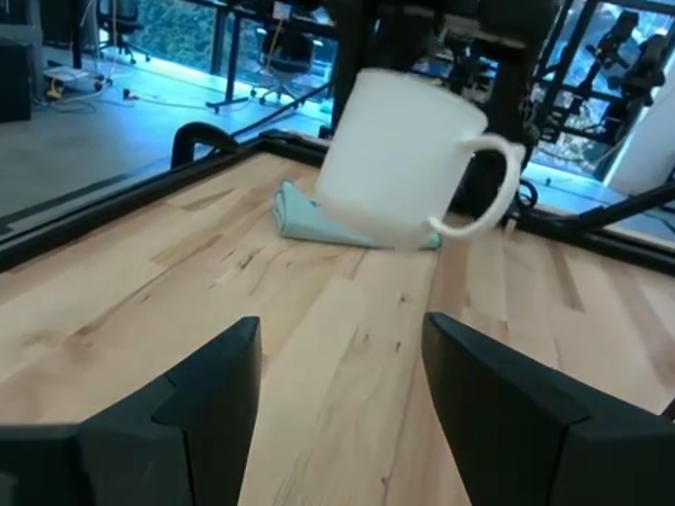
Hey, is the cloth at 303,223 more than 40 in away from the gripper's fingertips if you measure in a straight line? no
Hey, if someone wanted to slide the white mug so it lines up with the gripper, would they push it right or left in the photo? left
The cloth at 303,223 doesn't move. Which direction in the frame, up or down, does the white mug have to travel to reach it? down
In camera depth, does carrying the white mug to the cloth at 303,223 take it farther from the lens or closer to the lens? farther
